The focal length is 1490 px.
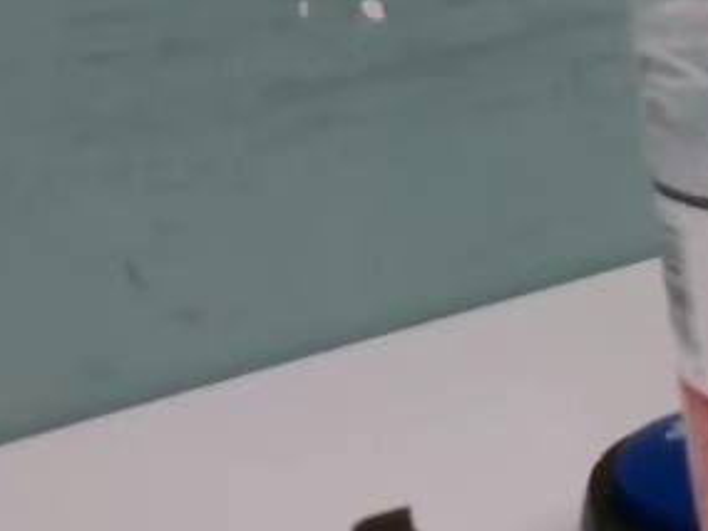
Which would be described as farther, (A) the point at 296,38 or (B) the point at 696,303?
(A) the point at 296,38

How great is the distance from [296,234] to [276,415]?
0.073 metres

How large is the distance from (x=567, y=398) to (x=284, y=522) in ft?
0.357

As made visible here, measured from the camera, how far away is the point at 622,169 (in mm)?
595

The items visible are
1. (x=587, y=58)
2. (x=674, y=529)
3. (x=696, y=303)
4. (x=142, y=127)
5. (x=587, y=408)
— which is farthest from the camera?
(x=587, y=58)

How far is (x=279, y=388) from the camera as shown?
53.6 centimetres

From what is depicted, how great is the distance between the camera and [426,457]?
1.522 feet

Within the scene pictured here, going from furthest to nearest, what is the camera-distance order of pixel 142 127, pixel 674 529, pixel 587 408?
1. pixel 142 127
2. pixel 587 408
3. pixel 674 529

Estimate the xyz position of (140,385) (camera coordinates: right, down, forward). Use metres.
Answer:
(-0.077, 0.044, 0.544)

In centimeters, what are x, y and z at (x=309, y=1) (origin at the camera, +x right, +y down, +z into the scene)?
(-1.6, -9.5, 53.2)

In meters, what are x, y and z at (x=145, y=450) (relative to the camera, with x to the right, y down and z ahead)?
(-0.070, 0.062, 0.504)

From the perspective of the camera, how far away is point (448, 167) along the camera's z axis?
567 millimetres

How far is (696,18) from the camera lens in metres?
0.234

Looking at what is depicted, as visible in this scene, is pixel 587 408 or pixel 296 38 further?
pixel 296 38

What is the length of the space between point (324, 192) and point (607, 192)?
0.121 metres

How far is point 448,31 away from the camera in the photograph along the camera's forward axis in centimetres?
55.4

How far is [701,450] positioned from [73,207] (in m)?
0.307

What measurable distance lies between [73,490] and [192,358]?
8.2 cm

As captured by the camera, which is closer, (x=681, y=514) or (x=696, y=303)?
(x=696, y=303)

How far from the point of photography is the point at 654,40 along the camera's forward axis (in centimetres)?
24.3

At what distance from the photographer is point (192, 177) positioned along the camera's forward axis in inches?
20.97

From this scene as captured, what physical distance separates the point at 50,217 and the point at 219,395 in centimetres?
8.8

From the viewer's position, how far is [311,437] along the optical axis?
1.613ft
